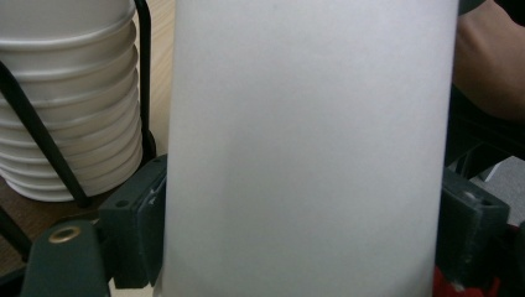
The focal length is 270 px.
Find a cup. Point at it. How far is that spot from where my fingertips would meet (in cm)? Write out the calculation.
Where the fingertips would meet: at (285, 166), depth ≈ 11.4 cm
Cup: at (310, 149), depth ≈ 5.3 cm
Forward = object depth - fingertip depth = 5.3 - 11.4 = -6.1 cm
Right of the fingertips ≈ 0.0 cm
Down from the fingertips ≈ -0.7 cm
Distance = sqrt(forward^2 + right^2 + down^2) = sqrt((-6.1)^2 + 0.0^2 + (-0.7)^2) = 6.1 cm
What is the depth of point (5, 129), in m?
0.126
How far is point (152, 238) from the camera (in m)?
0.069
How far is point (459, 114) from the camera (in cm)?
32.7
